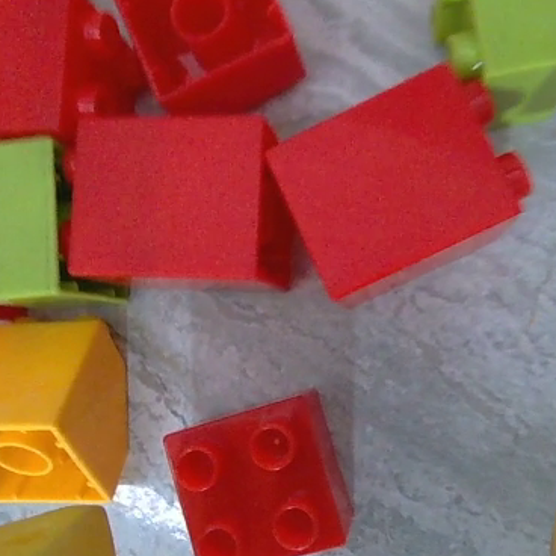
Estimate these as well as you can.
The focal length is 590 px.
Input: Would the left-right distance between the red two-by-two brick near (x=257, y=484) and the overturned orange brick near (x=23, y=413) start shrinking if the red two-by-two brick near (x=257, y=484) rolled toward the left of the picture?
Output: yes
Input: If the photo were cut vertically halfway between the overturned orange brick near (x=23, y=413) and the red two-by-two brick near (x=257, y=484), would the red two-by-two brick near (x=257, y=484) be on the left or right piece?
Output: right
